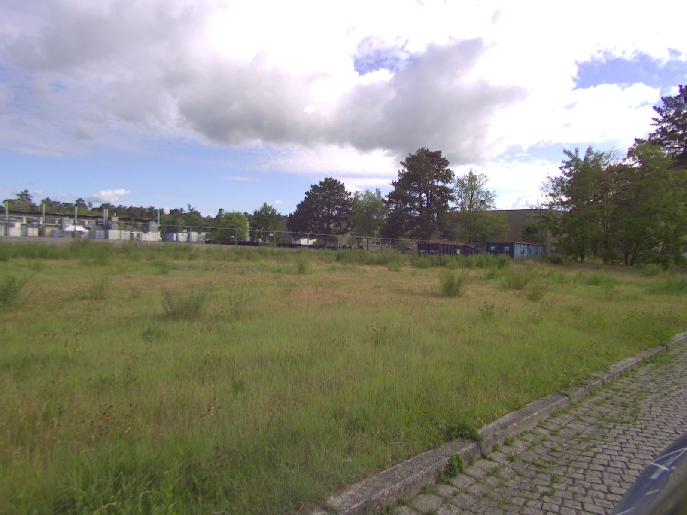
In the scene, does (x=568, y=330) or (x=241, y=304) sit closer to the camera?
(x=568, y=330)

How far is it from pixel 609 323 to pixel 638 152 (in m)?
33.6

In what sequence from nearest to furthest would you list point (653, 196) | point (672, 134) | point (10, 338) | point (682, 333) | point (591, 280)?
point (10, 338)
point (682, 333)
point (591, 280)
point (653, 196)
point (672, 134)

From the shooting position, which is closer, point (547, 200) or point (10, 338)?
point (10, 338)

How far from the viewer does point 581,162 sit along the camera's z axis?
3706 centimetres

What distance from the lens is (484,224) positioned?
71.8 metres

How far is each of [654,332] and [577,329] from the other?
1.51 meters

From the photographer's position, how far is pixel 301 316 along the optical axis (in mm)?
7733

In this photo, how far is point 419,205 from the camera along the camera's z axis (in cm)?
7539

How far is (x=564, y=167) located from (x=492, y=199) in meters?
36.3

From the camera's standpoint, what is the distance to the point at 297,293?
1112 cm

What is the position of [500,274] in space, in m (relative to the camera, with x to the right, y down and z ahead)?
(7.05, 0.71, 19.61)

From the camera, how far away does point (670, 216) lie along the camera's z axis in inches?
1400

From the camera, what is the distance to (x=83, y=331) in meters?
6.00

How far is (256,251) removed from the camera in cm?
2872

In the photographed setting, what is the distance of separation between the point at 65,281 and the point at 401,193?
65260 millimetres

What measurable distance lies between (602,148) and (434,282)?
29374 mm

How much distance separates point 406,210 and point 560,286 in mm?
58669

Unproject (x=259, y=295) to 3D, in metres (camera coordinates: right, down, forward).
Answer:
(-2.09, 0.90, 10.60)

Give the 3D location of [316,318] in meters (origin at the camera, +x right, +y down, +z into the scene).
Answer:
(-0.49, 1.07, 7.73)

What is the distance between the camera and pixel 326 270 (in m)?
19.7

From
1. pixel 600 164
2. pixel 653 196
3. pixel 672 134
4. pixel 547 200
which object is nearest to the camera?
pixel 653 196

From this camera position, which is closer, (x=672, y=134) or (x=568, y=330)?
(x=568, y=330)
